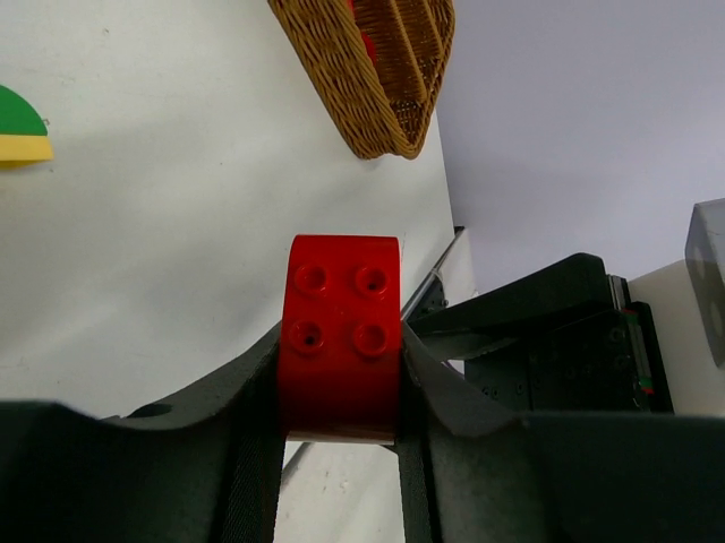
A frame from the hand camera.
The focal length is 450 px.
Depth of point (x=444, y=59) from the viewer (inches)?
21.3

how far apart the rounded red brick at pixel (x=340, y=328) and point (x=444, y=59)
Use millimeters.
522

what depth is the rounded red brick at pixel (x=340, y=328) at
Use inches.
4.5

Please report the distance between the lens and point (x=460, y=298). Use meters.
0.777

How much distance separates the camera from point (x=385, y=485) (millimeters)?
519

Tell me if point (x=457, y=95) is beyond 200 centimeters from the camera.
no

